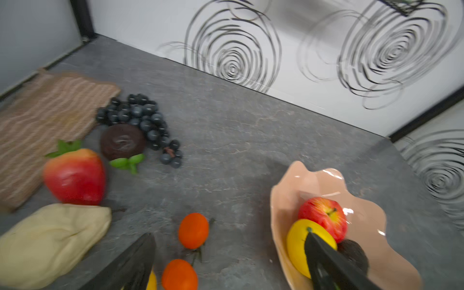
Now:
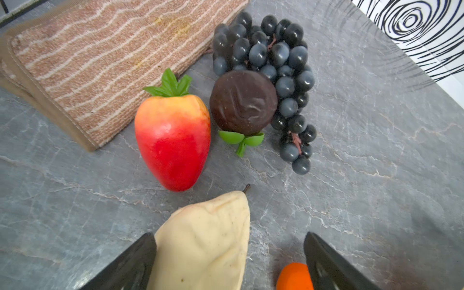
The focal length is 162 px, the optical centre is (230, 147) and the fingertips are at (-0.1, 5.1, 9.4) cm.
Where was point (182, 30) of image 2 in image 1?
[73, 118]
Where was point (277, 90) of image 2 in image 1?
[140, 128]
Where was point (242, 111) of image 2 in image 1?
[116, 145]
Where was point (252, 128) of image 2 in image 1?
[128, 152]
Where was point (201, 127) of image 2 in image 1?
[90, 162]
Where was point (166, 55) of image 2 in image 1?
[63, 136]
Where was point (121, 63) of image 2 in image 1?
[26, 151]
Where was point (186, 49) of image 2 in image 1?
[78, 128]
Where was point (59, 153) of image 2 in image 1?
out of view
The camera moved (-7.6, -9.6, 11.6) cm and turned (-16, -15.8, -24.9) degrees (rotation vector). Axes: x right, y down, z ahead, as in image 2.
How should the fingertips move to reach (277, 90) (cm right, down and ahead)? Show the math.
Same point in image 1: (140, 128)
Lens distortion: small
Without the rotation = (140, 128) rotated by (16, 15.8, 24.9) degrees = (210, 57)
Parallax in x = 210 - 277 = -67 px
Pixels from centre = 210 - 230 = -20 px
Depth = (focal length × move right - pixels from centre × move ahead) / parallax = (162 × (-7.6) - (-20) × 11.6) / (-67) = (-1231.2 - (-232)) / (-67) = -999.2 / (-67) = 14.9 cm
Right of the camera ≈ 4.3 cm
Down from the camera ≈ -4.9 cm
Offset = (right, down, depth) - fingertips = (4.3, -4.9, 14.9) - (-0.1, 5.1, 9.4) = (4.4, -10.0, 5.5) cm
Between the fingers? no
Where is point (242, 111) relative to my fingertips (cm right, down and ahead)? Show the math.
Same point in image 1: (116, 145)
Lens distortion: small
Without the rotation = (116, 145) rotated by (16, 15.8, 24.9) degrees = (186, 66)
Parallax in x = 186 - 242 = -56 px
Pixels from centre = 186 - 230 = -44 px
Depth = (focal length × move right - pixels from centre × move ahead) / parallax = (162 × (-7.6) - (-44) × 11.6) / (-56) = (-1231.2 - (-510.4)) / (-56) = -720.8 / (-56) = 12.9 cm
Right of the camera ≈ 0.9 cm
Down from the camera ≈ -2.7 cm
Offset = (right, down, depth) - fingertips = (0.9, -2.7, 12.9) - (-0.1, 5.1, 9.4) = (1.0, -7.8, 3.5) cm
Between the fingers? no
